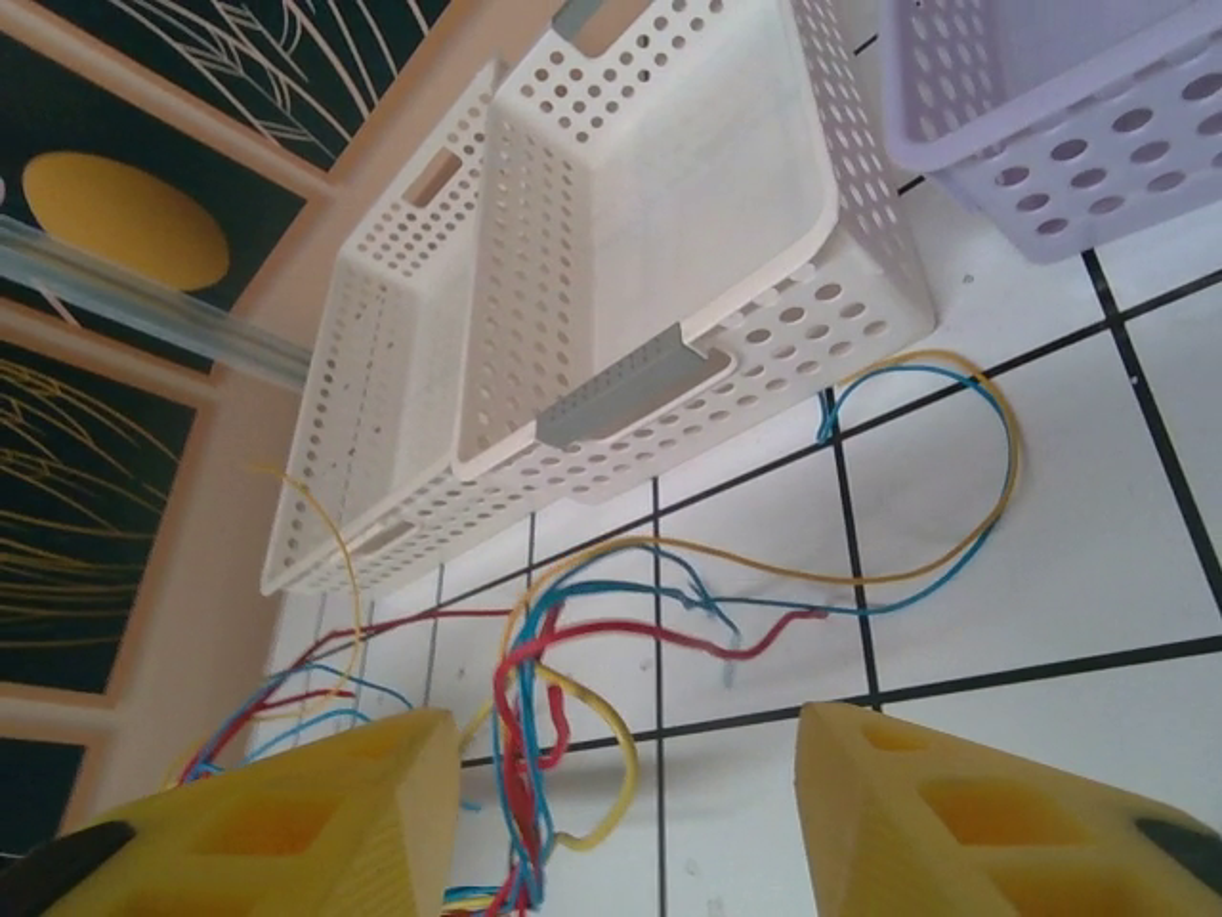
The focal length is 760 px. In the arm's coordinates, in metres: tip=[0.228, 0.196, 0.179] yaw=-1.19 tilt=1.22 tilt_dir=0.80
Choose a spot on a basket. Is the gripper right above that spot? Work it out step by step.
Basket: at (697, 256)
Where the gripper would land: (1134, 835)
Gap right in the image ≈ -0.107 m
Gap up in the image ≈ 0.286 m
Image right, in the arm's axes = (cos(yaw), sin(yaw)) = (cos(-1.19), sin(-1.19)) = (0.372, -0.928)
Image up, in the arm's axes = (-sin(yaw), cos(yaw)) = (0.928, 0.372)
Move = gap right × image right + gap up × image up = -0.107 × (0.372, -0.928) + 0.286 × (0.928, 0.372) = (0.226, 0.206) m
Goal = tip + move = (0.228, 0.196) + (0.226, 0.206) = (0.454, 0.402) m
Distance to move = √(0.226² + 0.206²) = 0.306 m
Lined up (within 0.02 m)? 0.306 ≥ 0.02, so no
